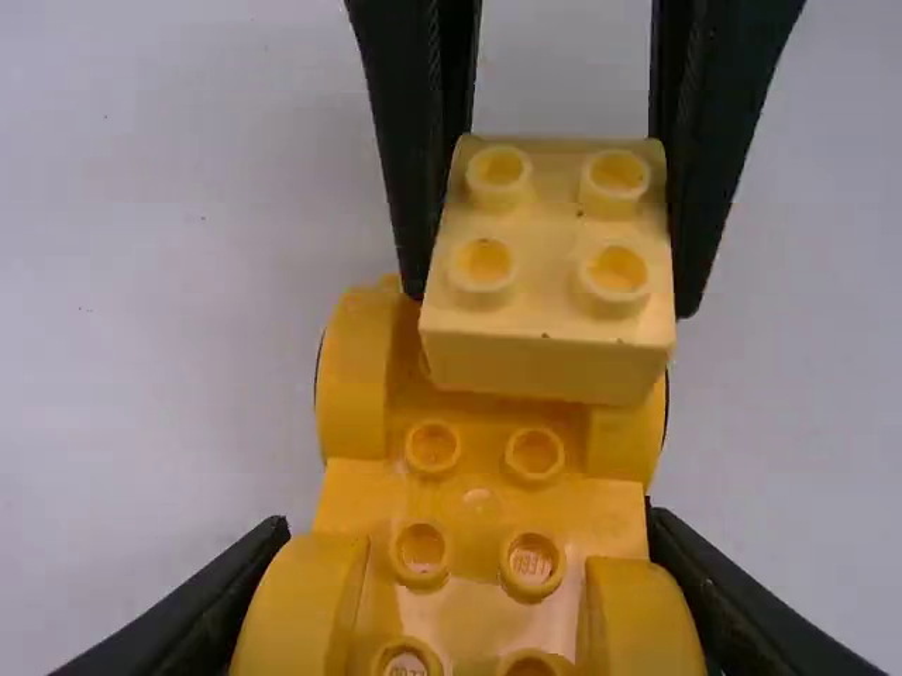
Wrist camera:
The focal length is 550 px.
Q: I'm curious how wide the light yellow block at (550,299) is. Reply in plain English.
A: Roughly 3.2 cm.
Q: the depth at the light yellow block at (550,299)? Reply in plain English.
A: It's 7.1 cm away.
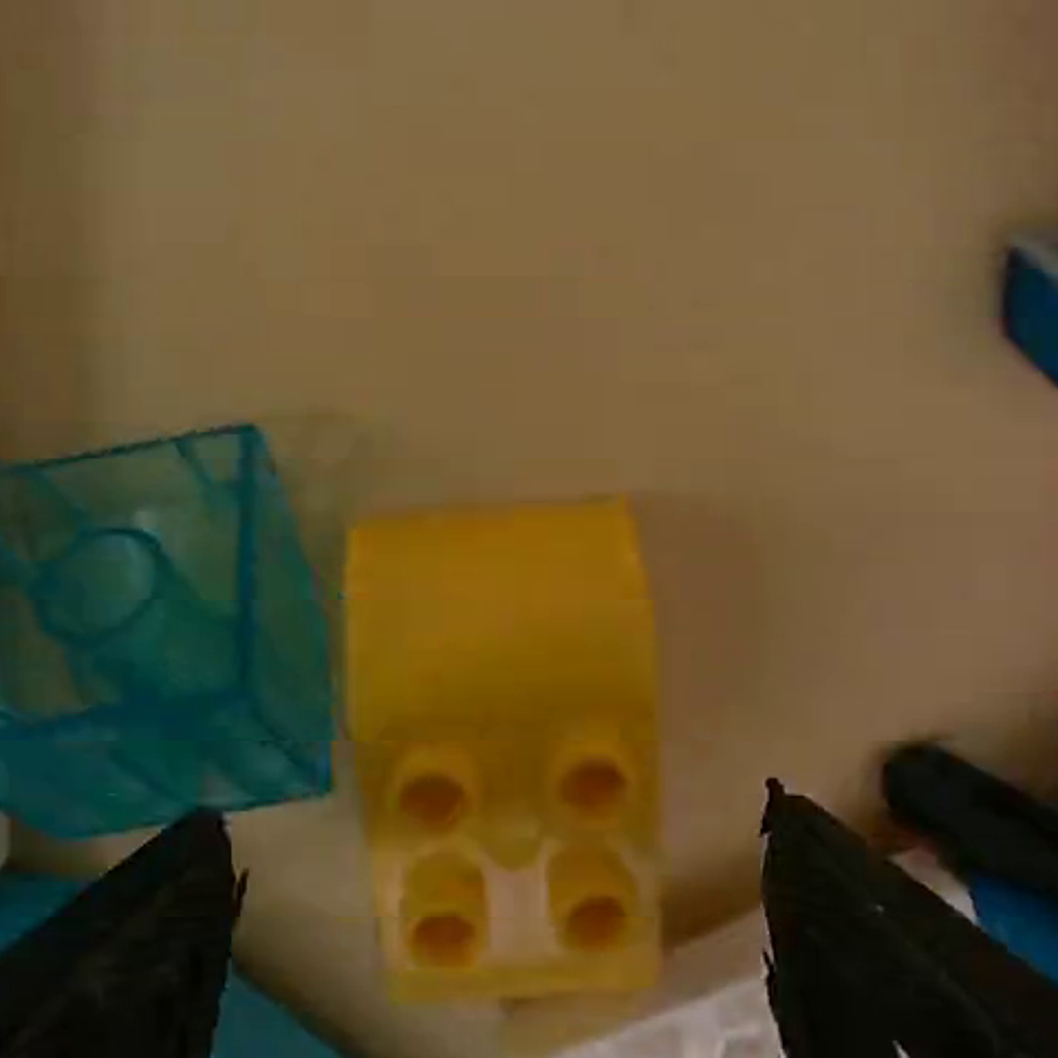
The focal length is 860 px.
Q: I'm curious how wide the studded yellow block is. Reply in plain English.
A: Roughly 3.1 cm.
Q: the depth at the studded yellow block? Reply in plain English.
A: It's 8.9 cm away.
